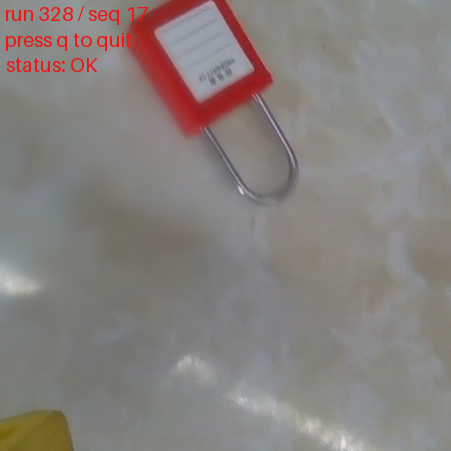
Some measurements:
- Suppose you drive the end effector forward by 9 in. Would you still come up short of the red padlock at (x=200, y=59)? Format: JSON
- {"result": false}
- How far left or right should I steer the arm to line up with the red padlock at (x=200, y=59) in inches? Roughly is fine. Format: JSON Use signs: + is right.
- {"right_in": -1}
